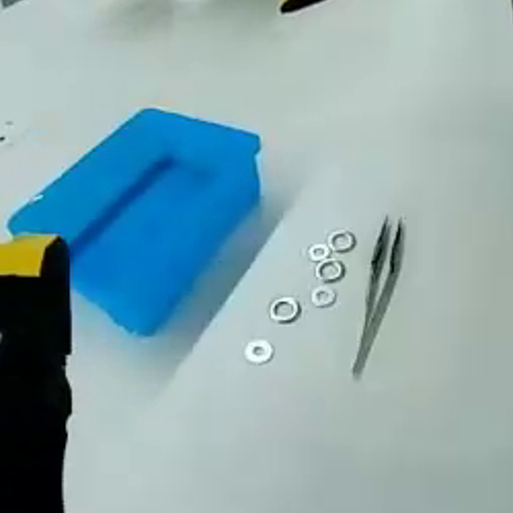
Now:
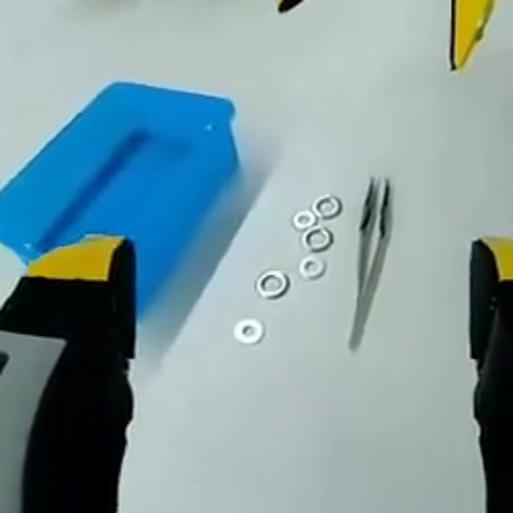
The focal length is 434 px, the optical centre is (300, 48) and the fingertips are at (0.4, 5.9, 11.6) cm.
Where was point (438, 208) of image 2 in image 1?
[449, 245]
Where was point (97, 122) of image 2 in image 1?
[127, 144]
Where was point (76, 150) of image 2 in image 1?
[106, 169]
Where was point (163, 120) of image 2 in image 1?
[191, 148]
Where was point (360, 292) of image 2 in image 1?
[366, 323]
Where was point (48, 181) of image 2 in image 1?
[76, 196]
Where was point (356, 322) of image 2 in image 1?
[361, 351]
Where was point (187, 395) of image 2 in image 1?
[197, 408]
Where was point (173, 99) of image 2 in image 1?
[202, 129]
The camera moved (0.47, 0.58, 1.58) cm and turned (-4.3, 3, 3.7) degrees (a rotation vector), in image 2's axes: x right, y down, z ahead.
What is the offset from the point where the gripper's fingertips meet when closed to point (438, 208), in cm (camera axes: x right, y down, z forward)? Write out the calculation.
Match in image 1: (449, 245)
Lens distortion: too large to triangulate
Depth by eye ≈ 25.7 cm
Right of the camera ≈ 8.9 cm
Down from the camera ≈ 10.4 cm
From the fingertips = (right, down, depth) − fingertips = (8.9, 10.4, 25.7) − (0.4, 5.9, 11.6) = (8.5, 4.5, 14.1) cm
Would closing now pinch that exact spot? no
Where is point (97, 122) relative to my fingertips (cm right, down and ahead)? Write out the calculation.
Match in image 1: (127, 144)
Lens distortion: too large to triangulate
Depth by eye ≈ 31.5 cm
Right of the camera ≈ -16.1 cm
Down from the camera ≈ 5.9 cm
From the fingertips = (right, down, depth) − fingertips = (-16.1, 5.9, 31.5) − (0.4, 5.9, 11.6) = (-16.5, 0.0, 19.9) cm
Would closing now pinch that exact spot? no
